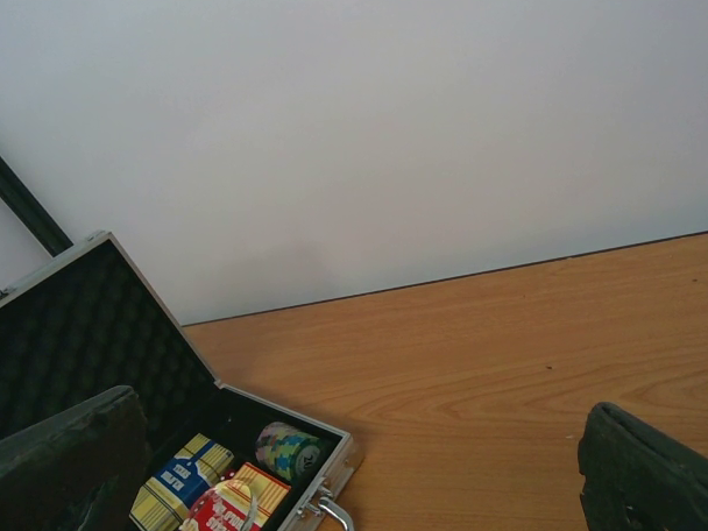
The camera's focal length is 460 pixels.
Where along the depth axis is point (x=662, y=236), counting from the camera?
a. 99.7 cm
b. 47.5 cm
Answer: b. 47.5 cm
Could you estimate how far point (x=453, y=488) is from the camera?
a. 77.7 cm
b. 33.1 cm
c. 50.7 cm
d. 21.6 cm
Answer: b. 33.1 cm
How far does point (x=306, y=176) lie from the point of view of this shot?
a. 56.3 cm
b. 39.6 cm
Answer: a. 56.3 cm
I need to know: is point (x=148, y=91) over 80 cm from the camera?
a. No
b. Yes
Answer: a. No
